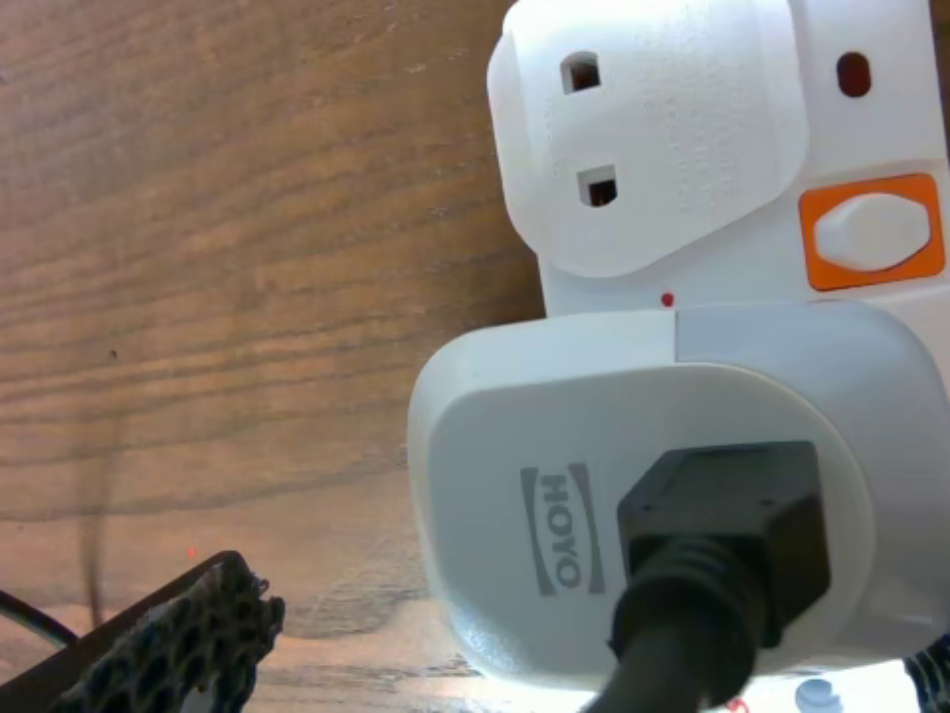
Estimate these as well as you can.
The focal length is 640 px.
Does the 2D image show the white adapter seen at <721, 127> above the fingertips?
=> yes
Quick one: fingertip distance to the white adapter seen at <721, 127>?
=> 2.9 in
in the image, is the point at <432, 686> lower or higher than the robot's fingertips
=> lower
